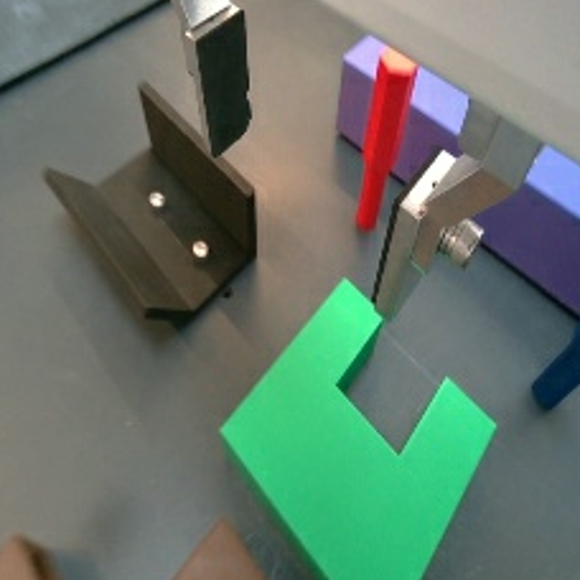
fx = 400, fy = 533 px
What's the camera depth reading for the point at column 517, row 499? about 22 centimeters
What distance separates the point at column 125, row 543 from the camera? about 20 centimeters
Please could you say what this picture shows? It shows a close view of a gripper above a grey work surface holding a notched green block, a black bracket, a red peg and a purple block.
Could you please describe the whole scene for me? A robot gripper's two metal fingers with dark pads reach down over a grey surface. Below them are a black angled bracket with two screws and a green block with a notch cut into it, while a red peg stands in front of a purple block. Part of a blue object shows at the right edge, and brown shapes peek in at the bottom.
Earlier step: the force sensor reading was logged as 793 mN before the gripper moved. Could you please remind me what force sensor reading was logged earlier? The logged force sensor reading was 793 mN.
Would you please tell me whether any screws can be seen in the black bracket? Yes, screws are visible in the black bracket.
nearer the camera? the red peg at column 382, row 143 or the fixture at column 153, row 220 the red peg
